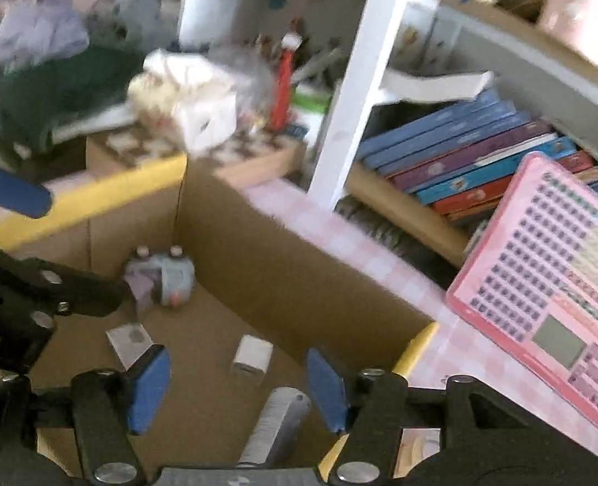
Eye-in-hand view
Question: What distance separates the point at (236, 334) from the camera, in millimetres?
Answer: 342 mm

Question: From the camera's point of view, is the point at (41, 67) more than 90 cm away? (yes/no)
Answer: no

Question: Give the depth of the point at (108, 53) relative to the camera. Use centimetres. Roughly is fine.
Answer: 52 cm

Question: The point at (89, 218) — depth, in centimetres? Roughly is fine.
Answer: 27 cm

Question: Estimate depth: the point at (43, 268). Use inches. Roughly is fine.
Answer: 5 in

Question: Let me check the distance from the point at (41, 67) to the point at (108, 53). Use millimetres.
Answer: 108 mm

